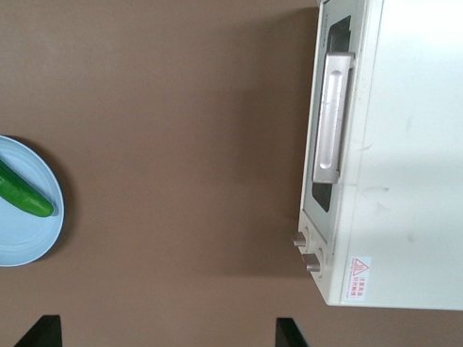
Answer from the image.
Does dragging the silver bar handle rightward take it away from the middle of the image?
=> yes
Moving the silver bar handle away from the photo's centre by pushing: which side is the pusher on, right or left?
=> left
